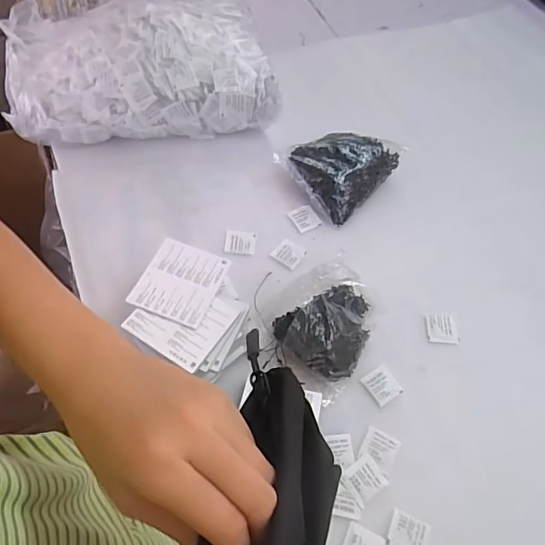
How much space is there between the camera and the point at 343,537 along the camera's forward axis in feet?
1.56

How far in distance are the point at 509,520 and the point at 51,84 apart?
0.85 m

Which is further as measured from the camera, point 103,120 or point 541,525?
point 103,120

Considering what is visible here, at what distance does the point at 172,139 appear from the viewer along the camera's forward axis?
769 mm

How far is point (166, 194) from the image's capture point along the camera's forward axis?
0.72 metres

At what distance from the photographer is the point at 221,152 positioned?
76.9 cm

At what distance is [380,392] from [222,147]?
0.46 meters

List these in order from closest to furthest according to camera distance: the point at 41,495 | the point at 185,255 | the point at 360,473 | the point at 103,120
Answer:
the point at 41,495
the point at 360,473
the point at 185,255
the point at 103,120

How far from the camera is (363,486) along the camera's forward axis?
501 millimetres

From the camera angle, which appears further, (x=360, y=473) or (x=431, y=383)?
(x=431, y=383)

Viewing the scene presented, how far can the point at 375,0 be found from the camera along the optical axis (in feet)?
4.64

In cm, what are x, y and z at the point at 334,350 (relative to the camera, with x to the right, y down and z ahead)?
(7.4, 9.2, 55.4)

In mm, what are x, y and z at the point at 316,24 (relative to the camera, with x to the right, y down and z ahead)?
(111, -629, 1186)

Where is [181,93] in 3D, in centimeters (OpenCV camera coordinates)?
(-13.7, -27.1, 70.8)

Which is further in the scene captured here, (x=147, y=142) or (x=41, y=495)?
(x=147, y=142)

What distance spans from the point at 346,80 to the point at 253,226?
0.53 meters

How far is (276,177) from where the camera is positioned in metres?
0.73

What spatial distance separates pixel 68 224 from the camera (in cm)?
66.4

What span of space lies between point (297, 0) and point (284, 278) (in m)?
0.88

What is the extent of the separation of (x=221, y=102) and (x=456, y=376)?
0.52 meters

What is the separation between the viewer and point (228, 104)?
0.73 m

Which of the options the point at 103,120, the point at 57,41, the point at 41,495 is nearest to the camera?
the point at 41,495

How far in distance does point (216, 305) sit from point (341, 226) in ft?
0.80
